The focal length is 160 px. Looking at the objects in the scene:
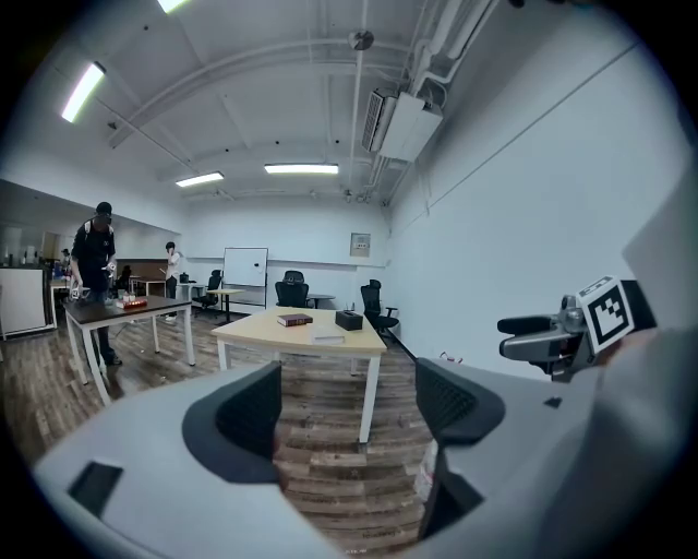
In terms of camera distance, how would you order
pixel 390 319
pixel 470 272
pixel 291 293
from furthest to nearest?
pixel 390 319 > pixel 291 293 > pixel 470 272

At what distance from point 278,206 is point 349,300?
2.882m

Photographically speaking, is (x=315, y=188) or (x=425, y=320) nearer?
(x=425, y=320)

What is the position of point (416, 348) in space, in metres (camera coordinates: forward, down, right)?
(2.154, 0.961, 0.940)

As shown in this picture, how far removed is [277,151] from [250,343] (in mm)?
3266

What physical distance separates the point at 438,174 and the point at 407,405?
2.587 meters

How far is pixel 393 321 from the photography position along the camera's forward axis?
2738 mm

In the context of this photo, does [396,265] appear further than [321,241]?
No

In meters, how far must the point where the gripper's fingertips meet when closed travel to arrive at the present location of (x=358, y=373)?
1.981

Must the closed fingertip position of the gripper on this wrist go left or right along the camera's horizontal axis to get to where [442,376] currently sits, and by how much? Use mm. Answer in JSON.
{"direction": "right", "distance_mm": 37}

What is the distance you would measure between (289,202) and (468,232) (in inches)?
149.14

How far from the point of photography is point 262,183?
321.4cm

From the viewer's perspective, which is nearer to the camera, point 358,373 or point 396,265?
point 358,373

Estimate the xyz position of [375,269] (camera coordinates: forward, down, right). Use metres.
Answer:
(3.798, -0.289, 0.600)

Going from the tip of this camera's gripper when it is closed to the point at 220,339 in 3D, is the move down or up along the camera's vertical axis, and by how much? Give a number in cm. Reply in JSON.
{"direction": "down", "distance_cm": 27.6}

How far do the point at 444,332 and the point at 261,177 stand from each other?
4346 mm

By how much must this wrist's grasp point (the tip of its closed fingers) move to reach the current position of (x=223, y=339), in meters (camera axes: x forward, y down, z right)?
(0.660, 0.274, -0.729)

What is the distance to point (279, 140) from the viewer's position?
217.3 centimetres

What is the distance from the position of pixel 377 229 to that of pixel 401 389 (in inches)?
128.48

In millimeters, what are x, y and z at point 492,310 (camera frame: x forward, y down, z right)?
(991, 217, 1061)

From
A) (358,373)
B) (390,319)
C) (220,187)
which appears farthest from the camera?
(220,187)

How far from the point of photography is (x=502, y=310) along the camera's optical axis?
0.898 m

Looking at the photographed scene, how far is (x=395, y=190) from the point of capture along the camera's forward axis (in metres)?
3.154

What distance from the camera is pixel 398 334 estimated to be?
112.57 inches

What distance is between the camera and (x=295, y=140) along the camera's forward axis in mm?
2210

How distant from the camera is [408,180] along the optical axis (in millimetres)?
2614

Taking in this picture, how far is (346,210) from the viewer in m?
3.718
